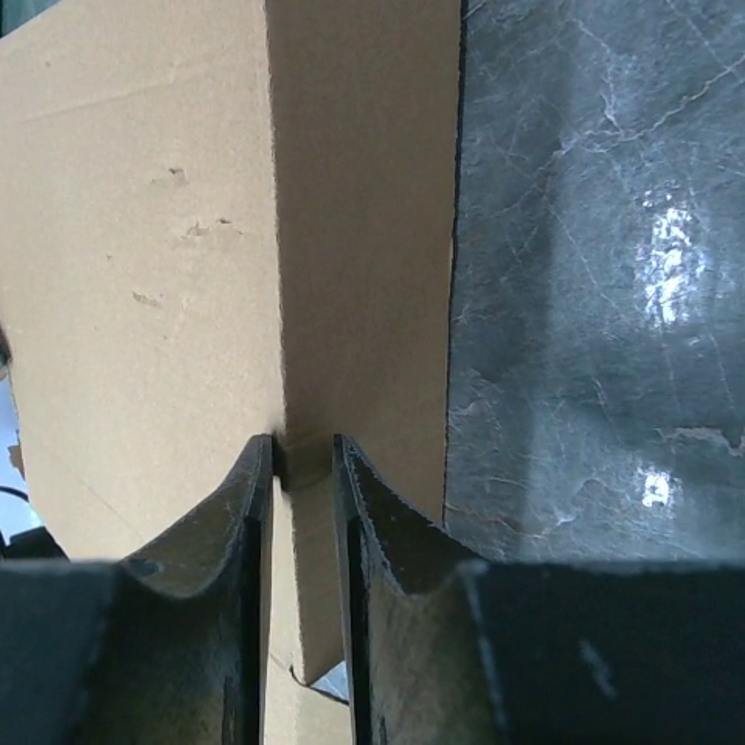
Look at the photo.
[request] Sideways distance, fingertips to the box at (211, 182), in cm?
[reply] Left 2.1 centimeters
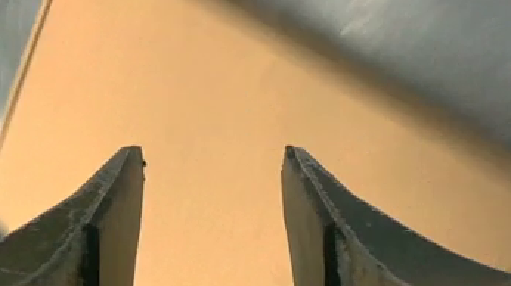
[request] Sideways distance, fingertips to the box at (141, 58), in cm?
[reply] Left 3.4 centimeters
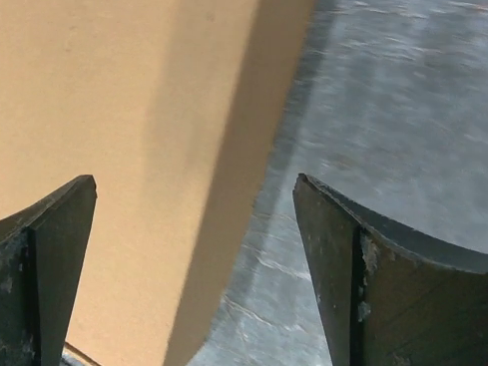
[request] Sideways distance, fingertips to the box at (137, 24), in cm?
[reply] Left 2.6 centimeters
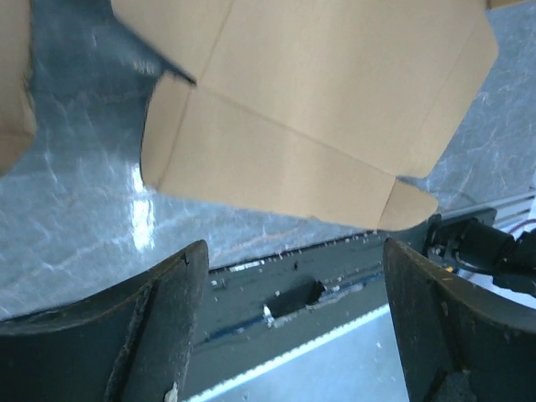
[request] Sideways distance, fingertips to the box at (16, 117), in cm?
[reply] Left 11.9 centimeters
